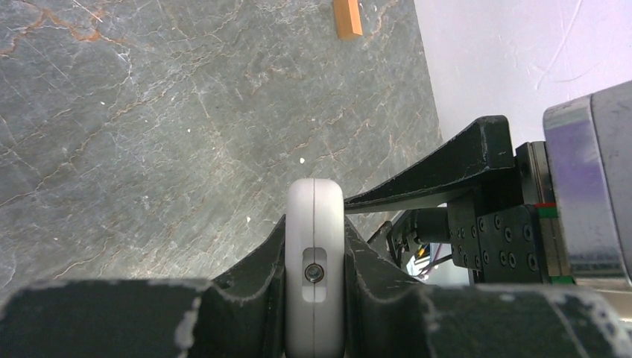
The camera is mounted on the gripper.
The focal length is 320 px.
So which is further, the spot at <463, 115> or the white remote control @ <315, 224>?
1: the white remote control @ <315, 224>
2: the spot at <463, 115>
=> 2
Find the distance between the spot at <203, 107> and the camera.
1: 45.2 cm
2: 74.3 cm
3: 27.5 cm
4: 16.8 cm
=> 3
What's the distance to the spot at <469, 165> from the camera position?
1: 12.7 cm
2: 20.6 cm
=> 1
